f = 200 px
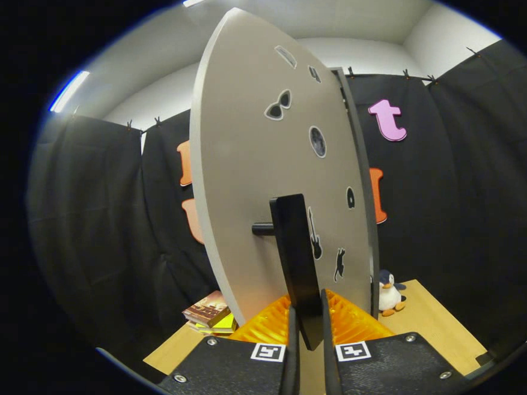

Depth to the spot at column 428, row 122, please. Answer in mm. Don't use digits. five hundred ninety-two millimetres
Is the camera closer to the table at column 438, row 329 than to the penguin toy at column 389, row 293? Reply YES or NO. YES
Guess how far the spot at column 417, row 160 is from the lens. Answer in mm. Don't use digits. six hundred twenty-five millimetres
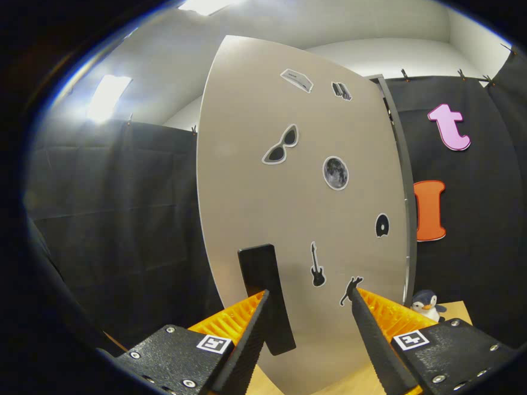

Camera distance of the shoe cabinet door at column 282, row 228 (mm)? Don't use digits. one hundred sixty-nine millimetres
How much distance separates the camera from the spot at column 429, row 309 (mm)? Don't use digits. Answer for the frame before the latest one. three hundred thirty-seven millimetres
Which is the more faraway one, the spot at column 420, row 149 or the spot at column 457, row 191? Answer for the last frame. the spot at column 420, row 149
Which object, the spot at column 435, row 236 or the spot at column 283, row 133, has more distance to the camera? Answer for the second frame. the spot at column 435, row 236
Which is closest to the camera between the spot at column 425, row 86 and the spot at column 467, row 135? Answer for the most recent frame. the spot at column 467, row 135
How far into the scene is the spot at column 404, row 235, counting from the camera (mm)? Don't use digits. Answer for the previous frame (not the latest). six hundred fifty-one millimetres
